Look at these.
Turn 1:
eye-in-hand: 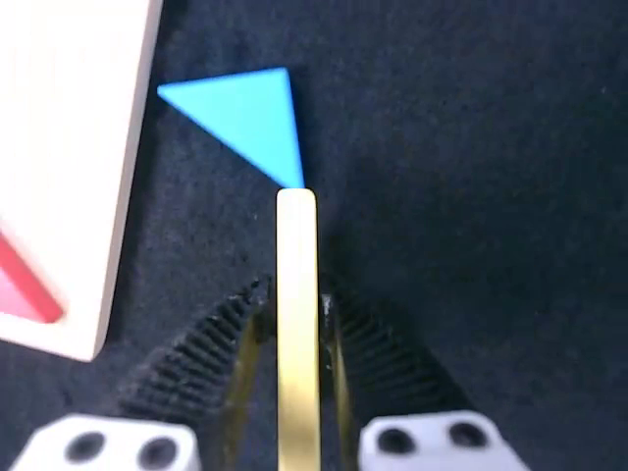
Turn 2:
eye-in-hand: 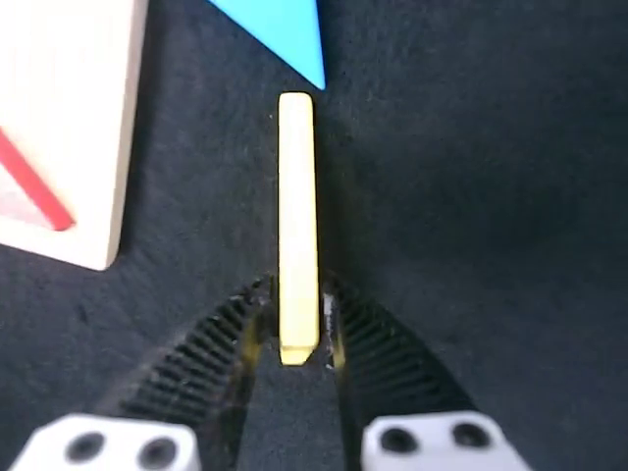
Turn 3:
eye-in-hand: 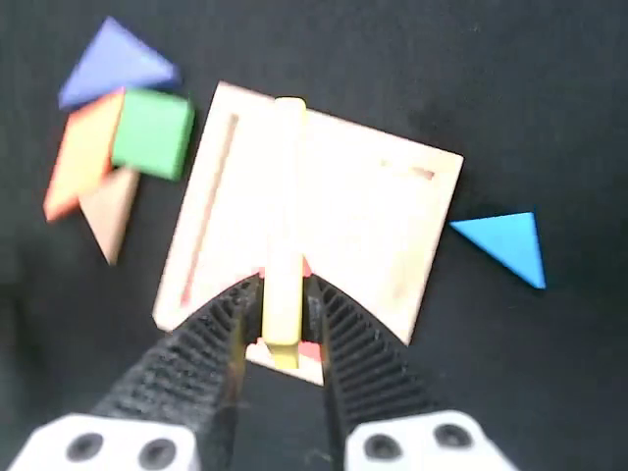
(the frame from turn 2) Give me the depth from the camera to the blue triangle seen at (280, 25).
about 11.1 centimetres

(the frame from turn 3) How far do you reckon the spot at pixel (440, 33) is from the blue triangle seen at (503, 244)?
about 10.3 centimetres

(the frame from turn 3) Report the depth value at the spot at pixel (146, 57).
about 22.6 centimetres

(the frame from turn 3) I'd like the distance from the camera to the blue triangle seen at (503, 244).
about 20.1 centimetres

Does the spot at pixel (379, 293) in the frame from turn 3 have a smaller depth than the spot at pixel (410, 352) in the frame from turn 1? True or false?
false

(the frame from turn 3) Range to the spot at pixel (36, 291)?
about 24.4 centimetres

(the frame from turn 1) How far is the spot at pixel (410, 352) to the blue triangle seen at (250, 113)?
about 7.2 centimetres

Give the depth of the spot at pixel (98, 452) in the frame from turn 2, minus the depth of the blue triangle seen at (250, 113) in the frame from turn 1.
-4.6 centimetres

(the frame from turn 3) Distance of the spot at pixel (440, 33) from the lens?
about 21.1 centimetres

